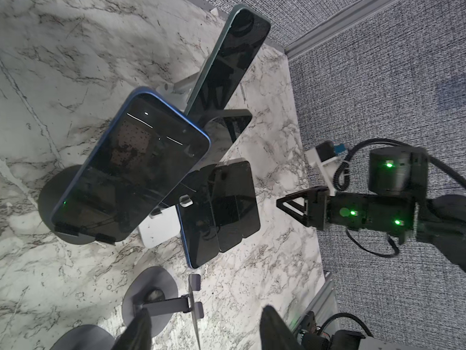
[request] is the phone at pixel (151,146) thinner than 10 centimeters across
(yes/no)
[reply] Yes.
